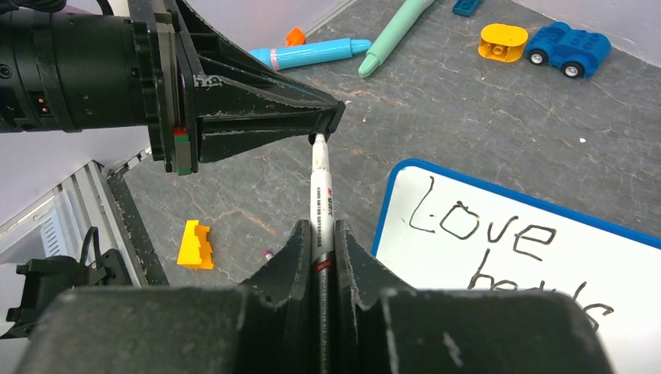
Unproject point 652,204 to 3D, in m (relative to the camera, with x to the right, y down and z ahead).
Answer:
(0.362, 0.018, 0.372)

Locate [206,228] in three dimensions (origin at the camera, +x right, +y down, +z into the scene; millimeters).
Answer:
(-182, 60, 500)

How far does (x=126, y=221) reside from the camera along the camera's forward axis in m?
0.572

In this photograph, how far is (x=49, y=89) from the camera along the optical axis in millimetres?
148

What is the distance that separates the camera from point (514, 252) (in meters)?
0.256

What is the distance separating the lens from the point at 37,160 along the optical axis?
0.576m

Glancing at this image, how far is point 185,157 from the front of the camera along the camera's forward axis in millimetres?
178

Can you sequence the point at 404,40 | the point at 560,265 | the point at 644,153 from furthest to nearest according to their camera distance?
1. the point at 404,40
2. the point at 644,153
3. the point at 560,265

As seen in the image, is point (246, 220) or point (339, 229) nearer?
point (339, 229)

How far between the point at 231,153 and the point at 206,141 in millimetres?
17

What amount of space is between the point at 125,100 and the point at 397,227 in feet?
0.747

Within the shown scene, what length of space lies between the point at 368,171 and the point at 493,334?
453mm

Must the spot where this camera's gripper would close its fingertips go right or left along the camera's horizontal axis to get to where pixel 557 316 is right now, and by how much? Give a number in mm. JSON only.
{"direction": "right", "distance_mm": 23}

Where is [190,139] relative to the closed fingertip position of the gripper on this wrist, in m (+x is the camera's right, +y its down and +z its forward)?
(-0.069, -0.042, 0.021)

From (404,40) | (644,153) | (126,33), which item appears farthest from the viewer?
(404,40)

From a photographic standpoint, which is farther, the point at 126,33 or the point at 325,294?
the point at 126,33

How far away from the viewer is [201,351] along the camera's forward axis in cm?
3.0

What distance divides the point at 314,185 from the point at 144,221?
49.2cm

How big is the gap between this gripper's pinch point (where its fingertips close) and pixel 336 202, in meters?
0.322

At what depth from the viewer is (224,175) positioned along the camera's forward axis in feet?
1.773

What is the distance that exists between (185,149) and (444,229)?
208 mm

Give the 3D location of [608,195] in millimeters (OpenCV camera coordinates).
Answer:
(326, 8, 388)

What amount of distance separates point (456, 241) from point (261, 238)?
0.932 ft

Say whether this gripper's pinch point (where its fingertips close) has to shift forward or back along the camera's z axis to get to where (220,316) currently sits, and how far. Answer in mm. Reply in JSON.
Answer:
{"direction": "back", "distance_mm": 117}

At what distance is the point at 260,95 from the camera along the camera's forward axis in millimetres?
170

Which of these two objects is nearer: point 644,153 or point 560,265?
point 560,265

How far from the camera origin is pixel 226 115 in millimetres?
170
